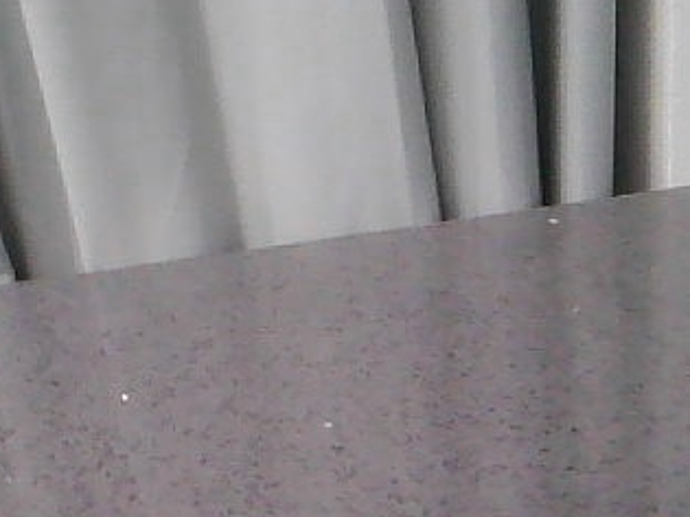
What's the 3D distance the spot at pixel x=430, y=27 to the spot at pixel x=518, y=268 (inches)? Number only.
6.5

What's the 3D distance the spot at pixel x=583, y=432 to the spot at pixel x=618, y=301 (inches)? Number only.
5.3

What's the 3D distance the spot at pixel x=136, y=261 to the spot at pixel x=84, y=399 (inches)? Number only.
7.4

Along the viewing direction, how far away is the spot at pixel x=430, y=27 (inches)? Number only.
27.4

